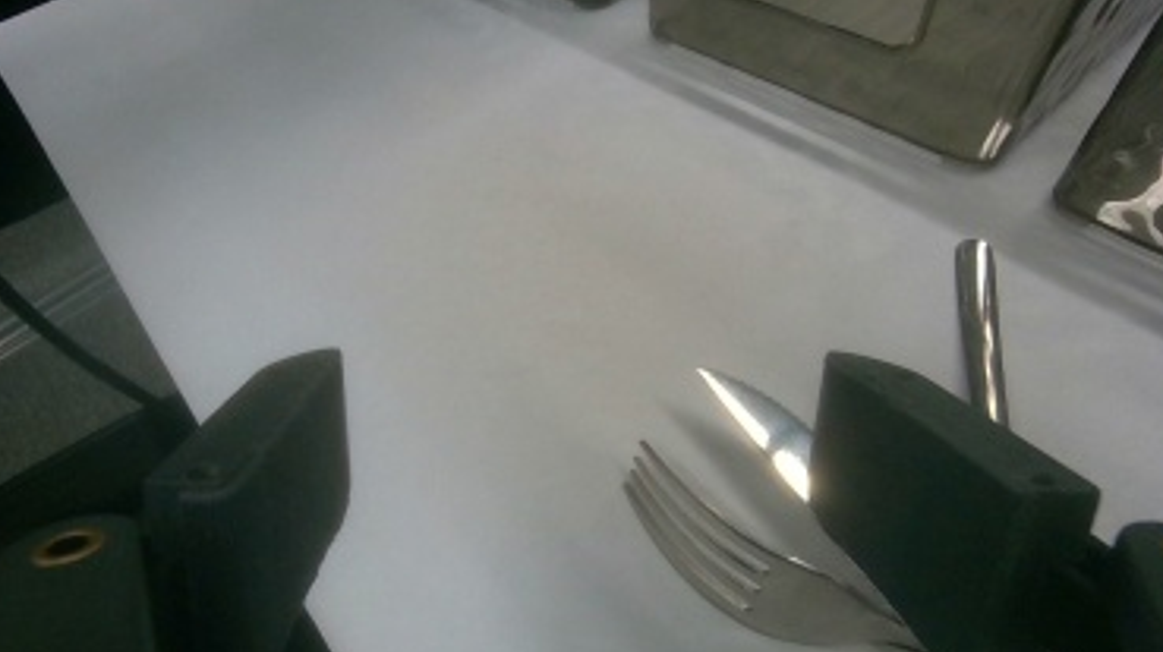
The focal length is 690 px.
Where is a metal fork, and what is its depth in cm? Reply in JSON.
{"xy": [770, 590], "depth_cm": 15.9}
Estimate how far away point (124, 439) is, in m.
0.398
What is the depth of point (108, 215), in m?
0.284
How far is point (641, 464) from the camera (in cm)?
18.3
